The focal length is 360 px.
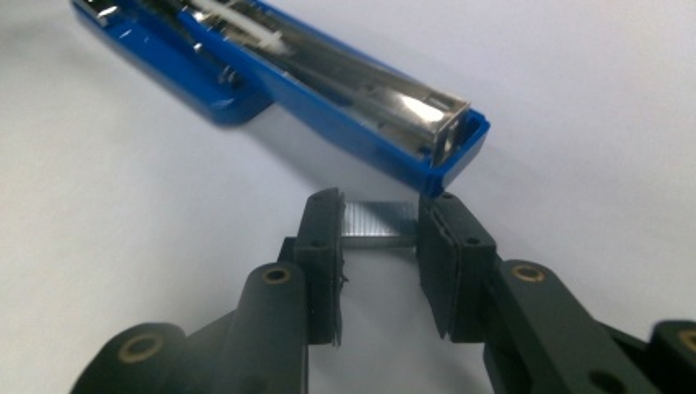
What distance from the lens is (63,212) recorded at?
122 millimetres

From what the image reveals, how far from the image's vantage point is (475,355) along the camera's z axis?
95 mm

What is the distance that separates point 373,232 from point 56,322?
0.314ft

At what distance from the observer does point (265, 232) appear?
0.380 ft

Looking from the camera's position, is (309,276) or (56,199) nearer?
(309,276)

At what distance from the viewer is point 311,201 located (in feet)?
0.294

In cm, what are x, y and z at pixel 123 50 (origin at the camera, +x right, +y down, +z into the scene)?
(-9.9, -6.5, 15.7)

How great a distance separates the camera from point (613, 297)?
0.101 meters

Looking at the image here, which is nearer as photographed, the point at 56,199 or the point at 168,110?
the point at 56,199

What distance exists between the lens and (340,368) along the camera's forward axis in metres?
0.094

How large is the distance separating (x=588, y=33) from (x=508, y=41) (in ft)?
0.125

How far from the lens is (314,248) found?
7.1 cm

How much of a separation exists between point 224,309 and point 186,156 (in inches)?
2.41

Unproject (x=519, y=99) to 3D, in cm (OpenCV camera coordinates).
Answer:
(6.9, -3.9, 14.3)

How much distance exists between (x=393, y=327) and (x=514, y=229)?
0.165 ft

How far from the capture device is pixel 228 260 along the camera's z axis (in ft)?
0.364

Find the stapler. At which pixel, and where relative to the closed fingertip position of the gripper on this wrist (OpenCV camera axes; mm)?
(329, 74), offset (-14, -42, -10)

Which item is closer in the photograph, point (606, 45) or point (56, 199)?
point (56, 199)
